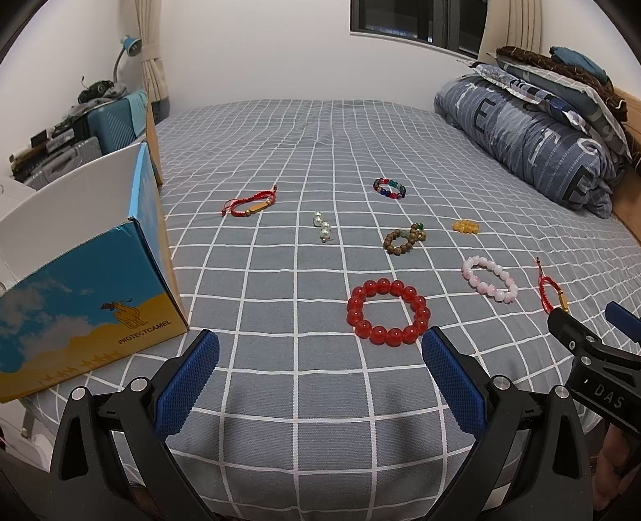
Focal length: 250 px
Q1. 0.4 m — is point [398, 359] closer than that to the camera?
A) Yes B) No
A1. A

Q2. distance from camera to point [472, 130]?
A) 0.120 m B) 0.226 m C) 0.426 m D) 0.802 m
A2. D

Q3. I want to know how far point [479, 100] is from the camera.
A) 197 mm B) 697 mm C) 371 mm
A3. B

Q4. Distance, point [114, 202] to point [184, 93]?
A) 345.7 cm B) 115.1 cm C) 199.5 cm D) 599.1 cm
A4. B

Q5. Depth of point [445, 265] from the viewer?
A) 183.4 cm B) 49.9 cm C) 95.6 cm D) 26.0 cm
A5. D

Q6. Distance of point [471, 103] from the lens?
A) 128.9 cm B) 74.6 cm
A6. B

